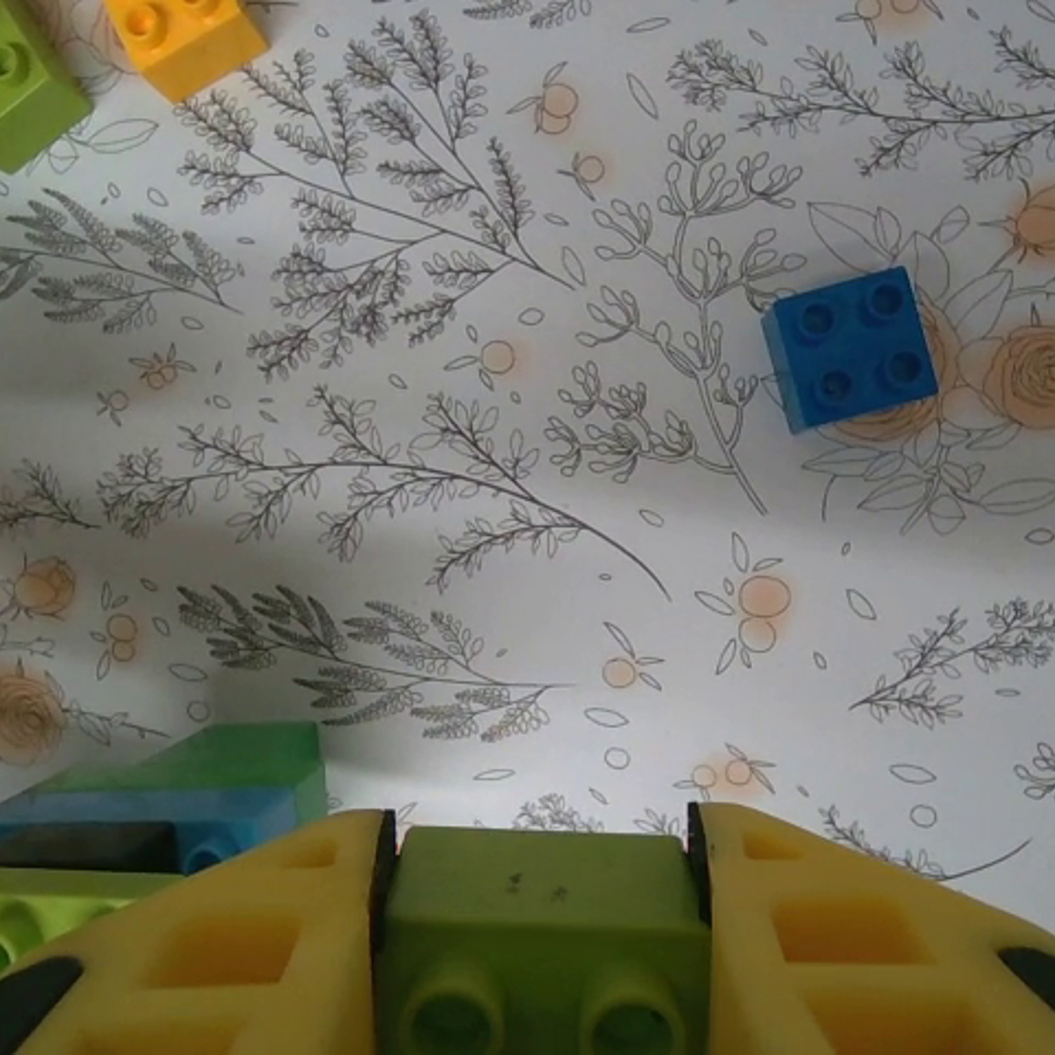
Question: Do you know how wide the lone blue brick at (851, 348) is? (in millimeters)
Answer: 34 millimetres

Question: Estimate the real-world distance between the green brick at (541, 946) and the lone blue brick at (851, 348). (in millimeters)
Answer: 165 millimetres

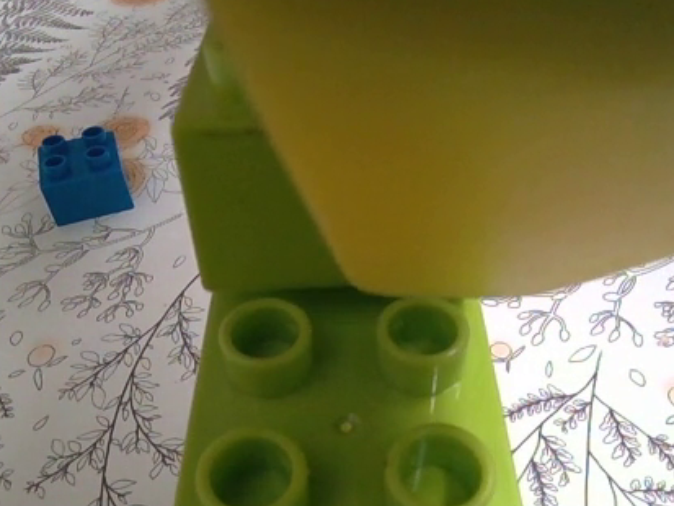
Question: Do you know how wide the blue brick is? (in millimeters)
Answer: 32 millimetres

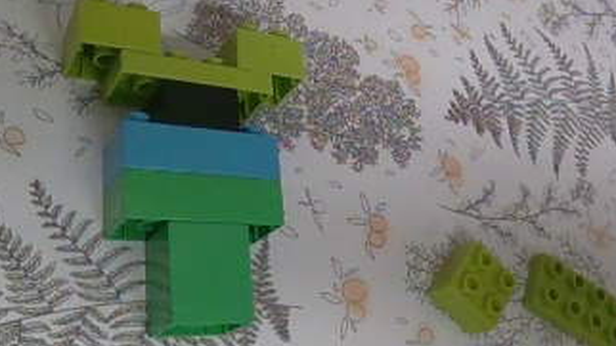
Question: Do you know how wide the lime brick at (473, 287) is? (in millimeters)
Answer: 36 millimetres

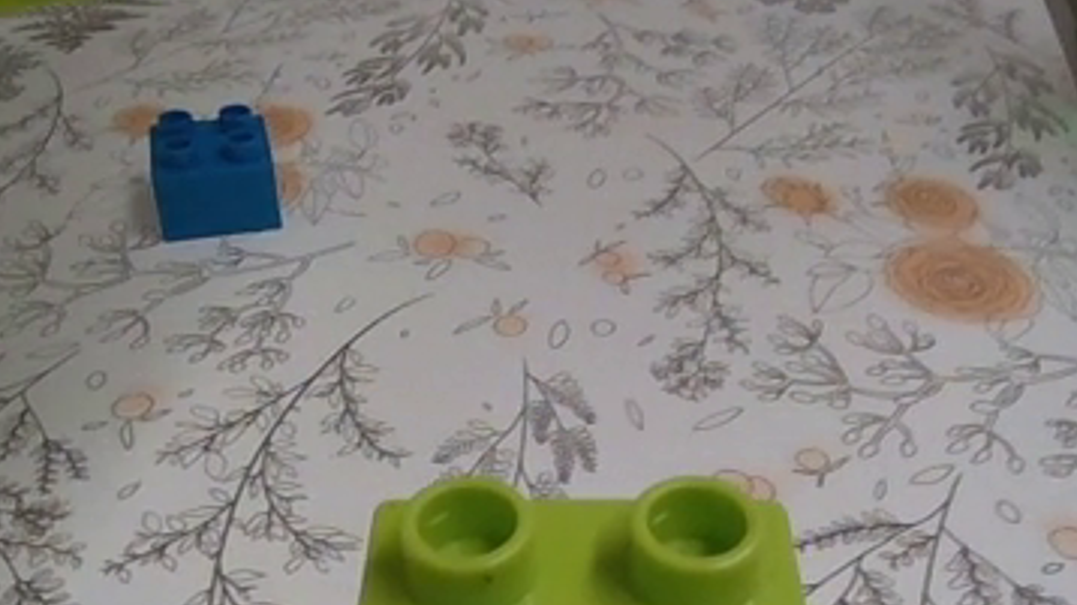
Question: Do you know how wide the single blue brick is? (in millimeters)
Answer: 31 millimetres

